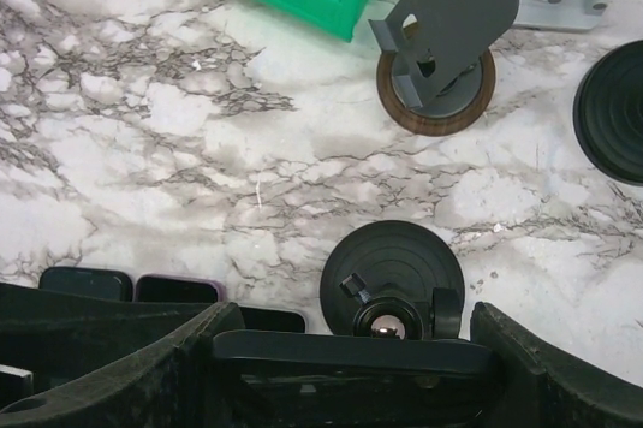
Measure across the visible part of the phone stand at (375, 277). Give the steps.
Physical size ~ 11.0 cm
Edge pixels: (323, 275), (464, 283)
Size in the image = sqrt((464 - 323)**2 + (283 - 275)**2) = 141 px
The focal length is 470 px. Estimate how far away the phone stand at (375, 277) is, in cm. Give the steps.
Depth = focal length * physical size / size in the image = 470 * 11.0 / 141 = 36.7 cm
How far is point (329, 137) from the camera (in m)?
0.38
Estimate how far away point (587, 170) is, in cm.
37.0
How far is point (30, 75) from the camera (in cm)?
39.4
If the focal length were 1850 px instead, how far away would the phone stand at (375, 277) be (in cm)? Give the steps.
Depth = focal length * physical size / size in the image = 1850 * 11.0 / 141 = 144.3 cm
